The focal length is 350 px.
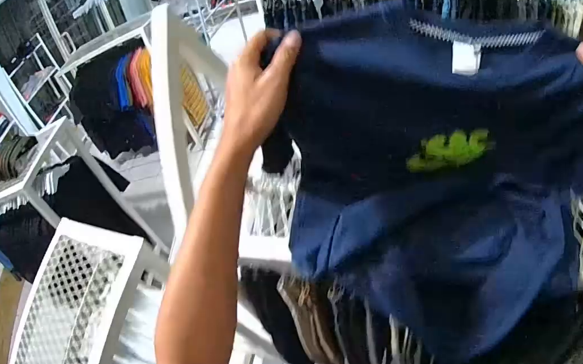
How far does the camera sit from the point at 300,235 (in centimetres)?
52.5

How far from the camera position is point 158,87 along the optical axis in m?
0.515

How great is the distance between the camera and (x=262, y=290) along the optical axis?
72.4 centimetres

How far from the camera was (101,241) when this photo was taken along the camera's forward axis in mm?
770

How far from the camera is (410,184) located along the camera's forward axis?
18.97 inches

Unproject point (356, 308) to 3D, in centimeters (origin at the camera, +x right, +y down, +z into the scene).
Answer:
(11.3, 23.3, 60.9)

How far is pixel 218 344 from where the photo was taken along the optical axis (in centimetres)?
31.3

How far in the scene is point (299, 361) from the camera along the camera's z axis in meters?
0.822

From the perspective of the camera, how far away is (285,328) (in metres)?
0.756

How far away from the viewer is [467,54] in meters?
0.341
